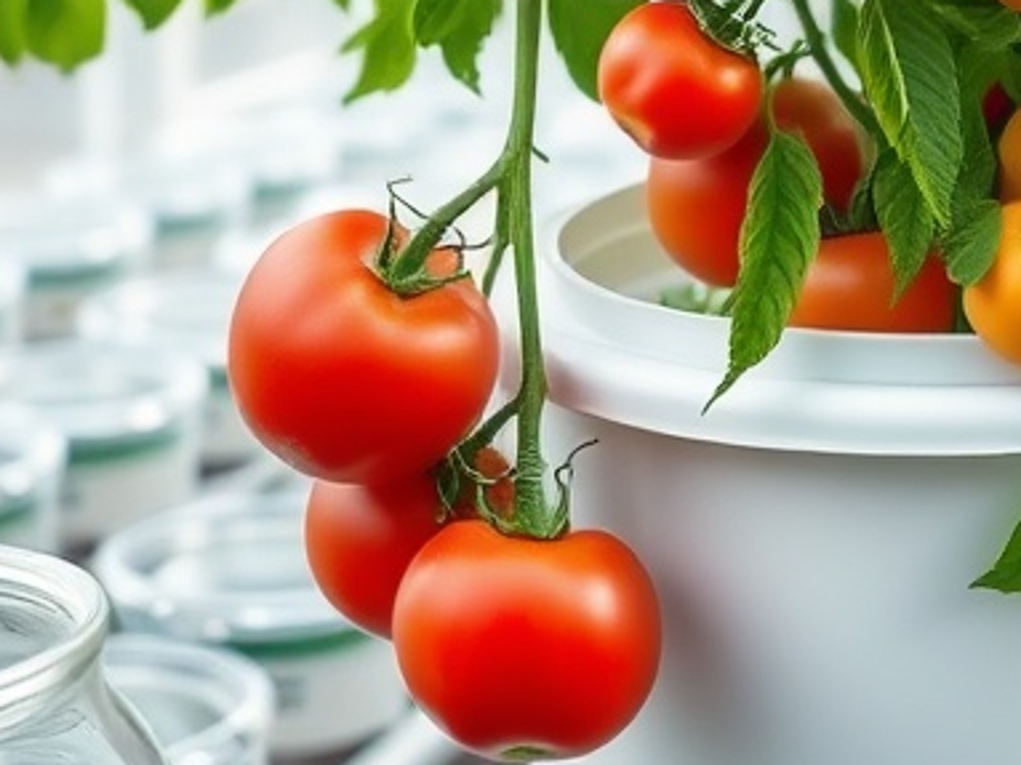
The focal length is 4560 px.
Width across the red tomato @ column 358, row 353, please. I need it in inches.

About 2.7 in.

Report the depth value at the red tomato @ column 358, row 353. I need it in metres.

1.141 m or so.

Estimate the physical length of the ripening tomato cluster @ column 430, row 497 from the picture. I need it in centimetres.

close to 15.1 cm

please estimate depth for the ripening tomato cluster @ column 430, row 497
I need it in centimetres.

Depth: 119.2 cm.

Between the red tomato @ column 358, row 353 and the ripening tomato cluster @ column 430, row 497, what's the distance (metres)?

Around 0.068 m, point to point.

